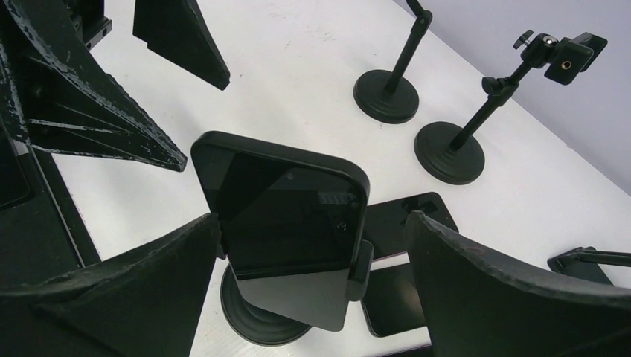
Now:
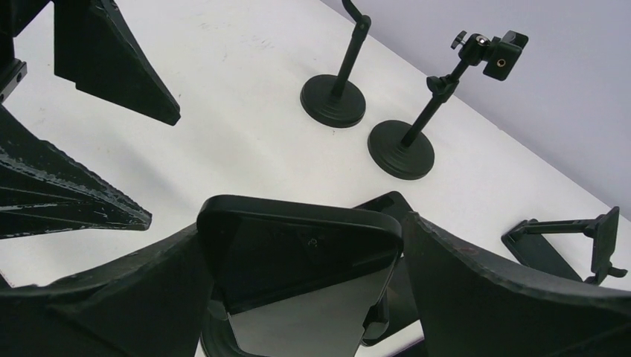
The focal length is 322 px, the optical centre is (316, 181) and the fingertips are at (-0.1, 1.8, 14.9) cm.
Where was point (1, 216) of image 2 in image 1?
[71, 136]
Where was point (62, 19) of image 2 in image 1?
out of view
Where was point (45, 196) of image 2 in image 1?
[104, 123]
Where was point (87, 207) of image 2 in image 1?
[135, 140]
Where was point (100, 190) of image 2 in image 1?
[146, 124]
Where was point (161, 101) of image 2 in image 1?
[213, 65]
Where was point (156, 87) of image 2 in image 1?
[211, 52]
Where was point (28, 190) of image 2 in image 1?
[92, 115]
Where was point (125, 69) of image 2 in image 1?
[187, 35]
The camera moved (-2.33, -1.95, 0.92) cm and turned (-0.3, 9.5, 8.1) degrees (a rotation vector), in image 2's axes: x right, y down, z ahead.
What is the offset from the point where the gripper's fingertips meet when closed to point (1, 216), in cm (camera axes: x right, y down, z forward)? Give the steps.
Match in image 1: (71, 136)
Lens distortion: small
Without the rotation = (71, 136) rotated by (0.3, -9.5, -8.1) degrees = (-32, 172)
Disparity in y = 172 - 216 = -44 px
Pixels from centre = 172 - 181 = -9 px
Depth = (focal length · move down - pixels from centre · move ahead) / disparity = (322 · (-1.95) - (-9) · 0.92) / (-44) = (-627.9 - (-8.28)) / (-44) = -619.62 / (-44) = 14.1 cm
Right of the camera = (x - centre x) · depth / focal length = (1 - 316) · 14.1 / 322 = -13.8 cm
Down from the camera = (y - centre y) · depth / focal length = (216 - 181) · 14.1 / 322 = 1.5 cm
From the fingertips = (right, down, depth) - fingertips = (-13.8, 1.5, 14.1) - (-0.1, 1.8, 14.9) = (-13.7, -0.3, -0.8) cm
Would closing now pinch that exact spot? no
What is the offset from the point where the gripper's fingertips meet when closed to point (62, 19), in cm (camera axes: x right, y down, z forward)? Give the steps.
Match in image 1: out of view, so can't triangulate
Estimated depth ≈ 17.8 cm
Right of the camera ≈ -14.2 cm
Down from the camera ≈ -9.0 cm
From the fingertips = (right, down, depth) - fingertips = (-14.2, -9.0, 17.8) - (-0.1, 1.8, 14.9) = (-14.1, -10.8, 2.9) cm
Would closing now pinch that exact spot? no
